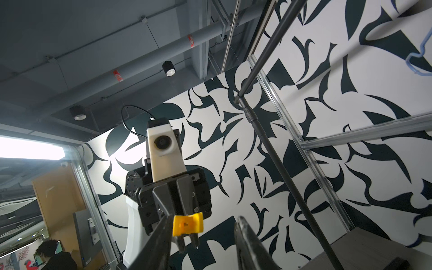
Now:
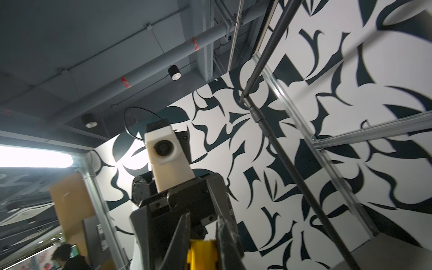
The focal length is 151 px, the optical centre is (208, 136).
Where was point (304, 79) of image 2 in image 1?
[294, 84]
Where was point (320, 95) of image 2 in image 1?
[309, 99]
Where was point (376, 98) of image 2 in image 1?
[357, 105]
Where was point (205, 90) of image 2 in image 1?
[201, 88]
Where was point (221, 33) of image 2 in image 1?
[217, 32]
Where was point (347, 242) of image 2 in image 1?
[327, 236]
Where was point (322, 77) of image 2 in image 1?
[311, 83]
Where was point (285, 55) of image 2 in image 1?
[278, 59]
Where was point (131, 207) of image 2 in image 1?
[125, 200]
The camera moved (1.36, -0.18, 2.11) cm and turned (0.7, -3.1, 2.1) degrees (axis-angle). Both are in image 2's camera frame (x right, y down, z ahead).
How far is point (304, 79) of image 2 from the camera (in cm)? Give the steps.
In image 1: (294, 84)
Lens distortion: small, but non-square pixels can throw off triangulation
Depth by eye ≈ 62.0 cm
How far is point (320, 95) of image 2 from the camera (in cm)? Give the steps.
In image 1: (309, 99)
Lens distortion: small
With the camera's turn undone = (309, 99) rotated by (-0.7, 3.1, -2.1) degrees = (319, 96)
Disparity in x = 319 − 320 = -1 px, too small to triangulate
Depth by eye ≈ 58.3 cm
